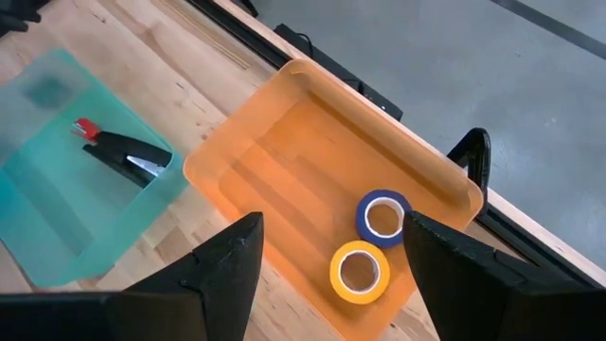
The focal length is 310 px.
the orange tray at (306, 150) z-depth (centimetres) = 38.7
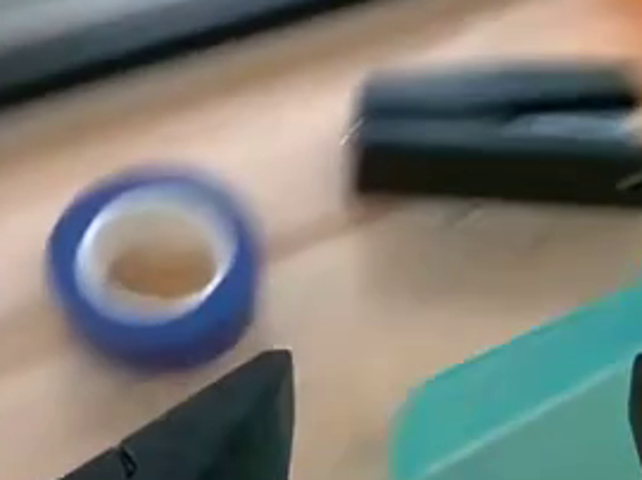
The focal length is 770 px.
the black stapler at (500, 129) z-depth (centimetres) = 27.4
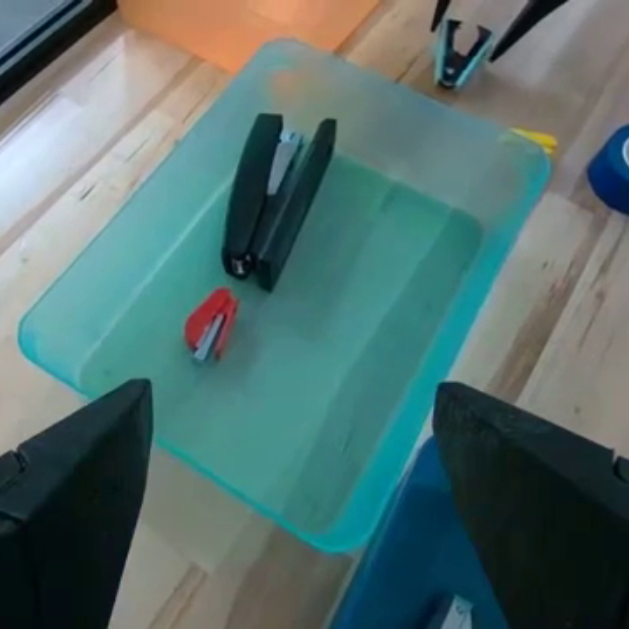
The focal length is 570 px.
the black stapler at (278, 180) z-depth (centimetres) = 36.0
